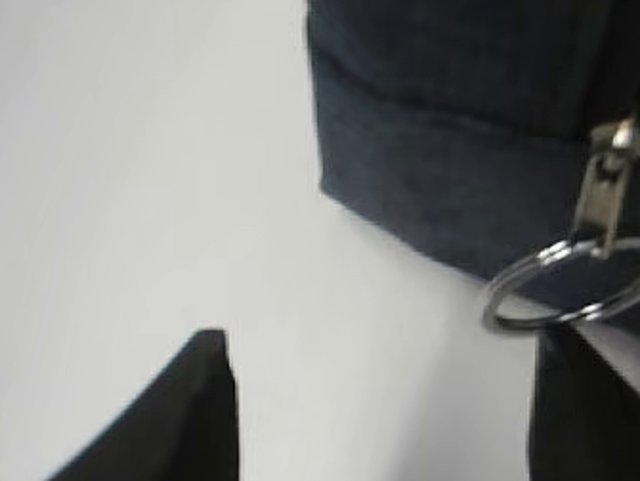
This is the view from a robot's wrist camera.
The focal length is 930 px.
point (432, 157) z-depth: 12.9 centimeters.
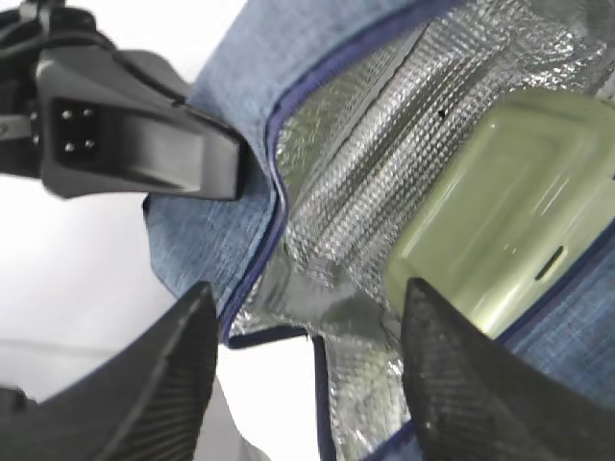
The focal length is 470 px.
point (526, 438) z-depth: 5.9 centimeters.
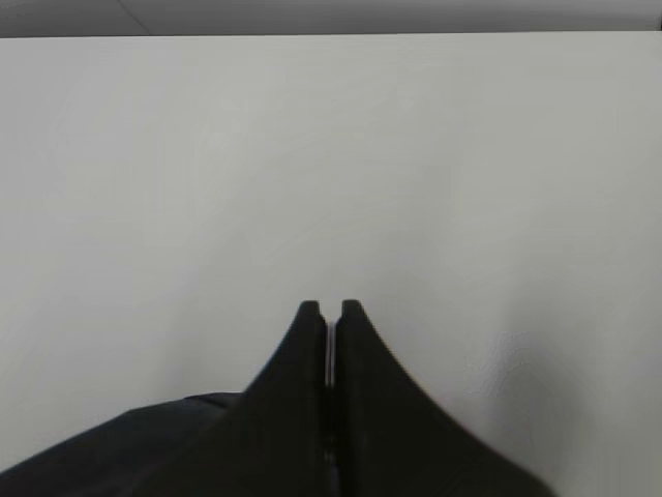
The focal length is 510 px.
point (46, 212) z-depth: 35.8 centimeters.
